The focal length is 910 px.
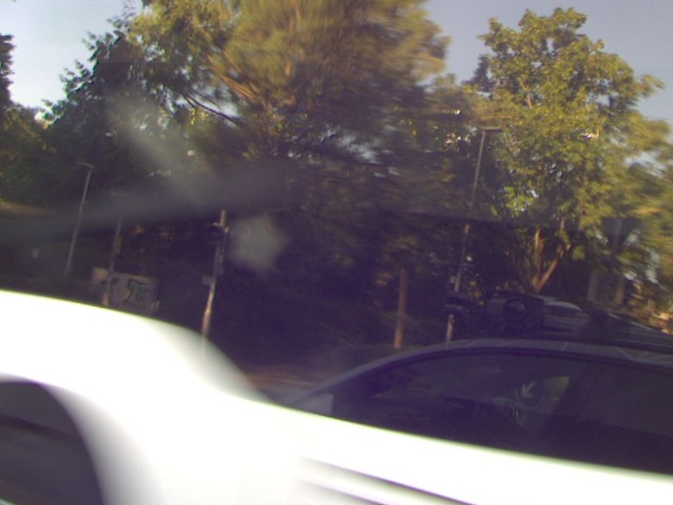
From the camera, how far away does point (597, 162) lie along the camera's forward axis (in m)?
1.63

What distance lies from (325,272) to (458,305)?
256mm

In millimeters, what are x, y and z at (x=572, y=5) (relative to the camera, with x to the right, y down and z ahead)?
(421, -424, 1602)

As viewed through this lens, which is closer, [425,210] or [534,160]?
[534,160]

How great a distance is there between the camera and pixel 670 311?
4.68ft

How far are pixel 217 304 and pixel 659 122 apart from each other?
3771 mm

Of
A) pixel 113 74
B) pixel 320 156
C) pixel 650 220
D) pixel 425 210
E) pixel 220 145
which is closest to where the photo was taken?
pixel 650 220

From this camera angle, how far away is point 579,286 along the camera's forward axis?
4.96 ft

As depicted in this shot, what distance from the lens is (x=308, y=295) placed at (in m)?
1.82

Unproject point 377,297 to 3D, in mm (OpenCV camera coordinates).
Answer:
(79, 83, 1722)

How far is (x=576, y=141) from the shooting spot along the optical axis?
5.64 feet

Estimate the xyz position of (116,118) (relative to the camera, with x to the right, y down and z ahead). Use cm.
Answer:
(-137, -81, 571)

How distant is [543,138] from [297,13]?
8.91 feet

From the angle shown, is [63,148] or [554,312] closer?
[554,312]

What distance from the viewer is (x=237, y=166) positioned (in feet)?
7.38

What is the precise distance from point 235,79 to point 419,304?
12.2ft

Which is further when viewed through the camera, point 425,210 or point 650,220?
point 425,210

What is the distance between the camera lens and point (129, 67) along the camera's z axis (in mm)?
5283

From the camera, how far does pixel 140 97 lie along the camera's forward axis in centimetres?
555

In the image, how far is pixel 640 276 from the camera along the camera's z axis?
1.61 meters

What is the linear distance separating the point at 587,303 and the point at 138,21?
3968mm

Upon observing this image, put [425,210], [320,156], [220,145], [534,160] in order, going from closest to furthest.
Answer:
[534,160] < [425,210] < [220,145] < [320,156]

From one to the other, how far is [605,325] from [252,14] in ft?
11.0
